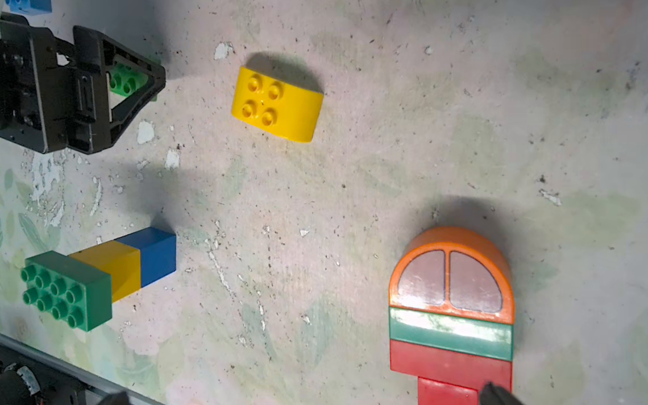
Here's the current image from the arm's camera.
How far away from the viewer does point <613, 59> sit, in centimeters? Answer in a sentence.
Point <613, 59> has a depth from the camera of 19.2cm.
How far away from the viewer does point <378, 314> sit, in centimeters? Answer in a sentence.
Point <378, 314> has a depth from the camera of 26.4cm.
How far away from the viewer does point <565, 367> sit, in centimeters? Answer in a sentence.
Point <565, 367> has a depth from the camera of 22.5cm.
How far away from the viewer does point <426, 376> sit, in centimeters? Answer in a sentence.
Point <426, 376> has a depth from the camera of 22.3cm.
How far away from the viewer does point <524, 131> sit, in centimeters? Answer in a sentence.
Point <524, 131> has a depth from the camera of 21.2cm.
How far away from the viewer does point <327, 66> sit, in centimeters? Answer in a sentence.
Point <327, 66> has a depth from the camera of 24.5cm.
